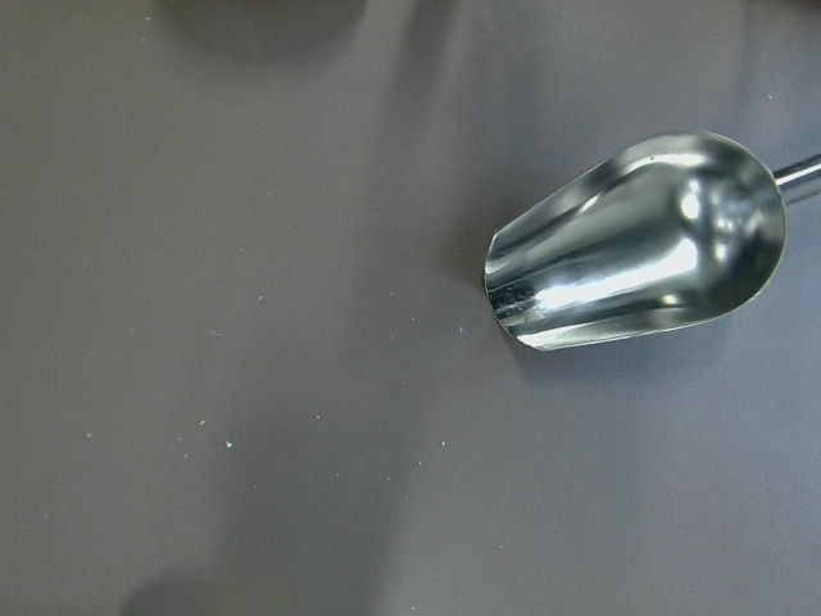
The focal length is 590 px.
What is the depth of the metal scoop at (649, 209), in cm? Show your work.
Actual span ≈ 9.6 cm
Edge pixels: (635, 145), (676, 327)
Span in pixels = sqrt((676 - 635)^2 + (327 - 145)^2) = 187 px
Distance = focal length * actual span / span in pixels = 590 * 9.6 / 187 = 30.3 cm
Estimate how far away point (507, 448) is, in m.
0.319
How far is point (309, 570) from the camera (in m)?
0.315
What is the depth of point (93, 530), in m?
0.322
